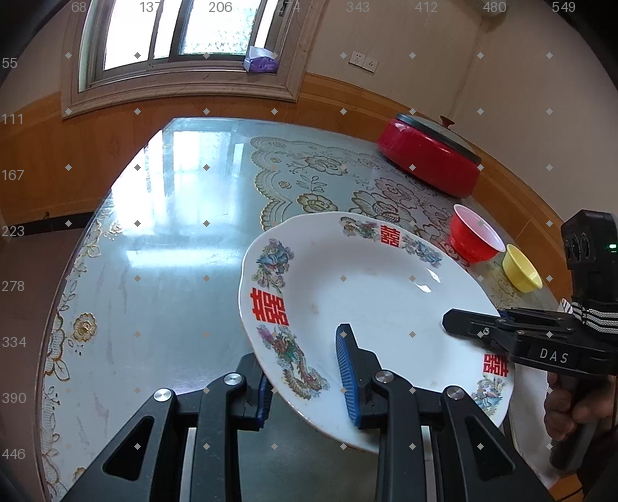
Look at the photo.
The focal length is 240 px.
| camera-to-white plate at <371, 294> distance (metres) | 0.16 |
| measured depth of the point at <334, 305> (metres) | 0.14 |
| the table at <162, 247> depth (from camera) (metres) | 0.20 |
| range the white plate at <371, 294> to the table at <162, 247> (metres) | 0.19 |
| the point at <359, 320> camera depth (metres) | 0.14 |
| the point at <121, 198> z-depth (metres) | 0.23 |
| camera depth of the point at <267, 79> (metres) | 0.91 |
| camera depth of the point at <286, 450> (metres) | 0.12 |
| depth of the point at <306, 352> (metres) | 0.11 |
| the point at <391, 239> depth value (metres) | 0.18 |
